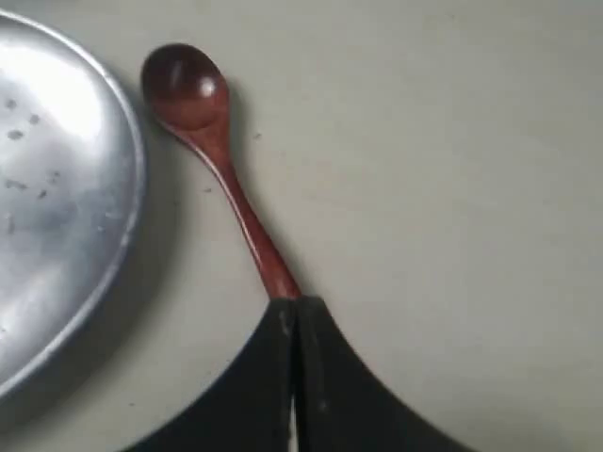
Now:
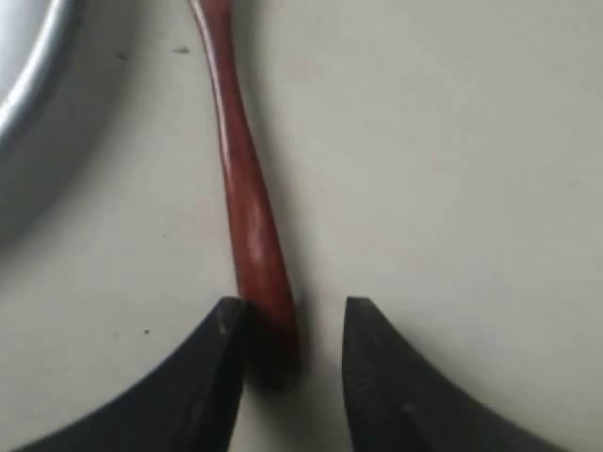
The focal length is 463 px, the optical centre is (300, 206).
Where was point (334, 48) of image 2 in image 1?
[299, 173]
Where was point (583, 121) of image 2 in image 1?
[459, 180]
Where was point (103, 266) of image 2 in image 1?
[197, 332]
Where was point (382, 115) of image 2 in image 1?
[339, 203]
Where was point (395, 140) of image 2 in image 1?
[351, 216]
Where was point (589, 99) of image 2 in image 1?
[457, 166]
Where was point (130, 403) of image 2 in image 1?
on the gripper
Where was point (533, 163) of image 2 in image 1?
[438, 210]
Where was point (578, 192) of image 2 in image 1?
[472, 221]
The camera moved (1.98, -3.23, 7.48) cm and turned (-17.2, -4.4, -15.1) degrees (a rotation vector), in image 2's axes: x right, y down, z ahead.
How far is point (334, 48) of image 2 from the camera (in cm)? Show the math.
Match in image 1: (299, 173)
Lens distortion: small
Corrected for the turn = (299, 173) rotated by (17.2, 4.4, 15.1) degrees = (364, 33)
Shift in x = 364 - 334 = 30 px
Pixels from centre = 364 - 300 = 64 px
Depth = (focal length * move right - pixels from centre * move ahead) / shift = (463 * 1.98 - 64 * 7.48) / 30 = (916.74 - 478.72) / 30 = 438.02 / 30 = 14.6 cm
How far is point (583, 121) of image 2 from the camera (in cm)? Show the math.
Match in image 1: (459, 180)
Lens distortion: small
Corrected for the turn = (459, 180) rotated by (17.2, 4.4, 15.1) degrees = (530, 85)
Shift in x = 530 - 583 = -53 px
Pixels from centre = 530 - 300 = 230 px
Depth = (focal length * move right - pixels from centre * move ahead) / shift = (463 * 1.98 - 230 * 7.48) / (-53) = (916.74 - 1720.4) / (-53) = -803.66 / (-53) = 15.2 cm
